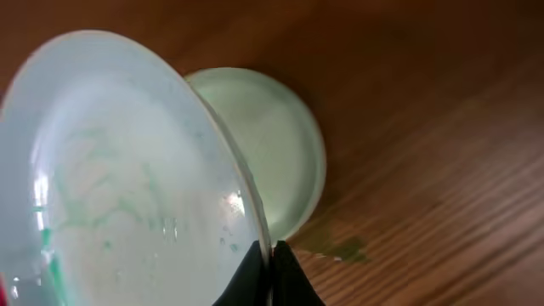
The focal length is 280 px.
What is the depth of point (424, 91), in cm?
26.3
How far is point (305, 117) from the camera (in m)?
0.279
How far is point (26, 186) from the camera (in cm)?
15.4
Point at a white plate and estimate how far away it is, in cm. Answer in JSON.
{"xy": [265, 115], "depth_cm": 28.5}
